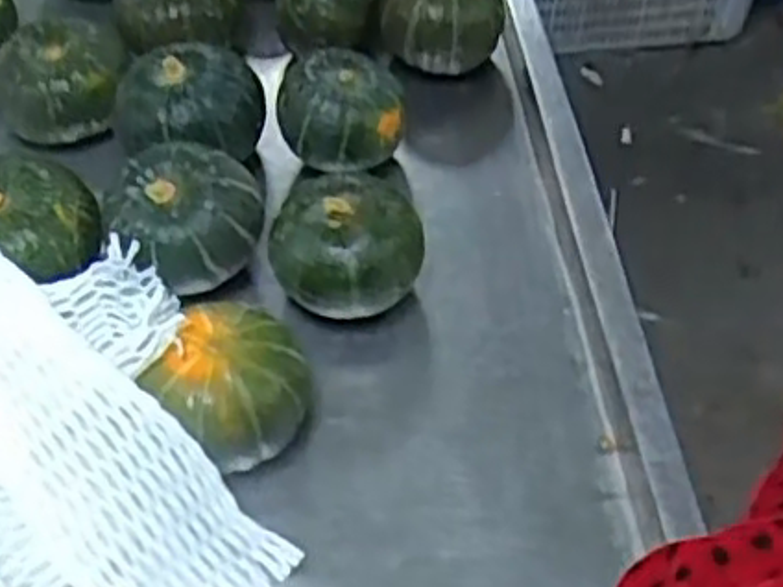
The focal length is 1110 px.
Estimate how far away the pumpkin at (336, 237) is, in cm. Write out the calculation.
Edges: (267, 246), (425, 246)
Actual size: about 9.6 cm
Size in pixels = 425 - 267 = 158 px
Depth = focal length * actual size / size in pixels = 1110 * 9.6 / 158 = 67.4 cm
